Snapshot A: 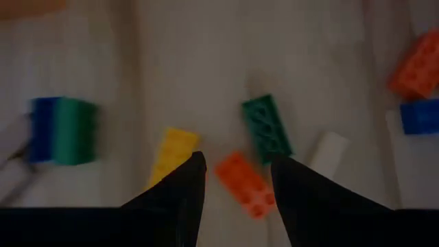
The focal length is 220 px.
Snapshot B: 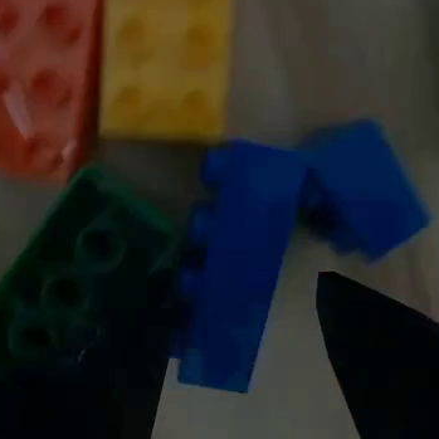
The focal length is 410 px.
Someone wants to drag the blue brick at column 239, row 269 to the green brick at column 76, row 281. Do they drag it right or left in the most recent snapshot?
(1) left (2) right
1
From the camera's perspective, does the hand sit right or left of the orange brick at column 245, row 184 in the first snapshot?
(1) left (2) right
1
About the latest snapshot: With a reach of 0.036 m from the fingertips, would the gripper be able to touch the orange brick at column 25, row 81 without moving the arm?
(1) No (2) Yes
1
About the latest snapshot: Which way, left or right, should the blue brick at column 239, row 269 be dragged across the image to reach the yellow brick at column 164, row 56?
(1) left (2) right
1
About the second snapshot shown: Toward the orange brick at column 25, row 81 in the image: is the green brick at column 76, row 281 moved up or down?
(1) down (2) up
2
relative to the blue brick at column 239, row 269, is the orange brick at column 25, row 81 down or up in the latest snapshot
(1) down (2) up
2
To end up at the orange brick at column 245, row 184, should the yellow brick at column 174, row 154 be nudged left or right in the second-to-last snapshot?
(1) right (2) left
1
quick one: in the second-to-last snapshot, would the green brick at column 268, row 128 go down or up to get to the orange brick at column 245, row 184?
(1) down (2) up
1
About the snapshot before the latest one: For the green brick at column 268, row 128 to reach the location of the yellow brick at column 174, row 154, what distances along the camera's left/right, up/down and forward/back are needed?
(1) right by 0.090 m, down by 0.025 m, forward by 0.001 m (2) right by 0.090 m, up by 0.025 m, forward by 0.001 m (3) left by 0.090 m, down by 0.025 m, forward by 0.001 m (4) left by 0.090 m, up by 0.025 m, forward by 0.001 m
3
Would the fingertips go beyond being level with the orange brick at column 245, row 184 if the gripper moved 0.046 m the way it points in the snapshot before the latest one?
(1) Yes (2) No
2
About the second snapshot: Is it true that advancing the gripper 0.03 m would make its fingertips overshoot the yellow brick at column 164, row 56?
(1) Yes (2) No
1
